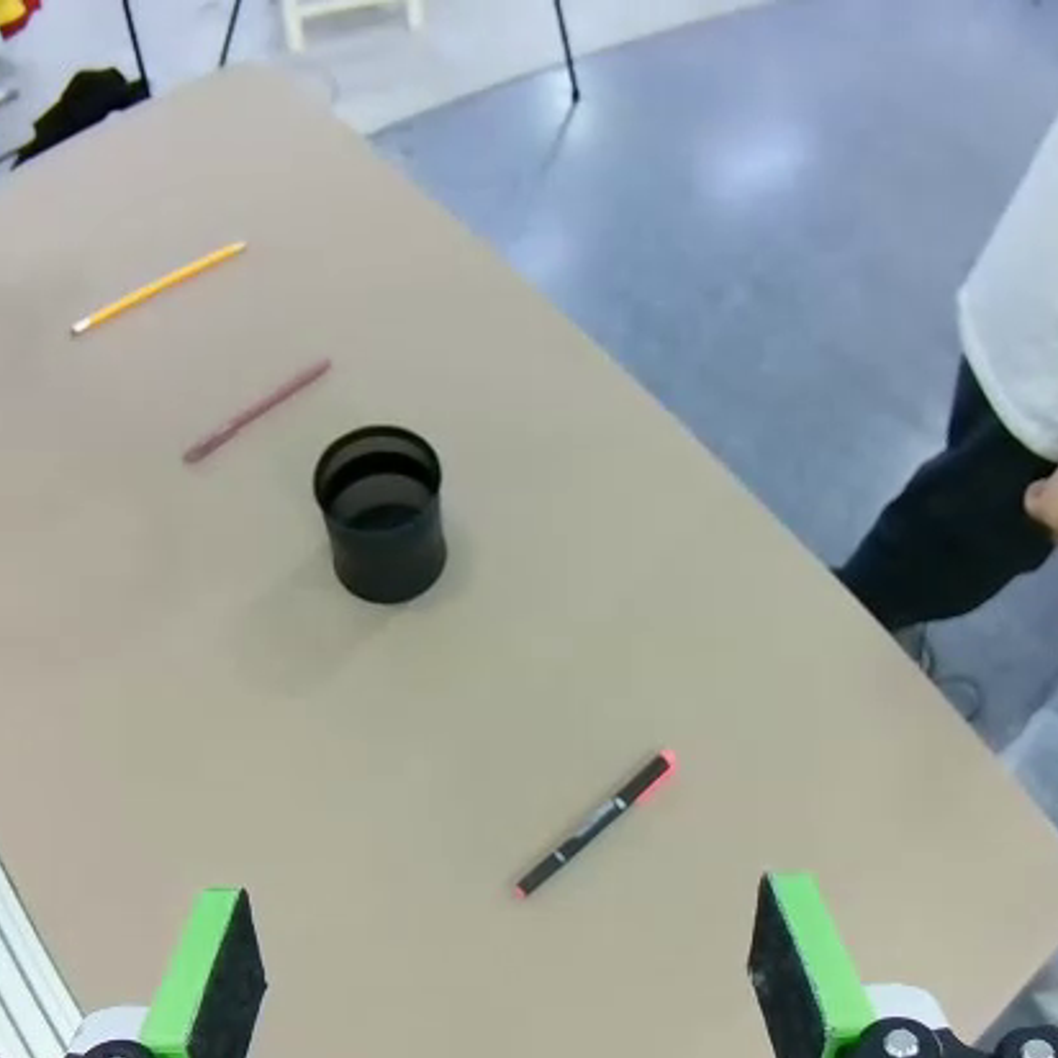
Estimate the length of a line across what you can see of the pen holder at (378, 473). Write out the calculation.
Physical span ≈ 11.9 cm
Edge pixels: (374, 427), (385, 601)
Span in pixels = sqrt((385 - 374)^2 + (601 - 427)^2) = 174 px
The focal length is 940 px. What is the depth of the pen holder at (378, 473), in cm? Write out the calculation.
Depth = focal length * physical span / span in pixels = 940 * 11.9 / 174 = 64.3 cm
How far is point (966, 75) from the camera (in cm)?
253.0
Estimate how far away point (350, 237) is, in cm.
80.3
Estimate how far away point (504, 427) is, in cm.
71.4
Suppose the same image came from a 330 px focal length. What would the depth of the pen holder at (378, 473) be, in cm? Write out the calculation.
Depth = focal length * physical span / span in pixels = 330 * 11.9 / 174 = 22.6 cm
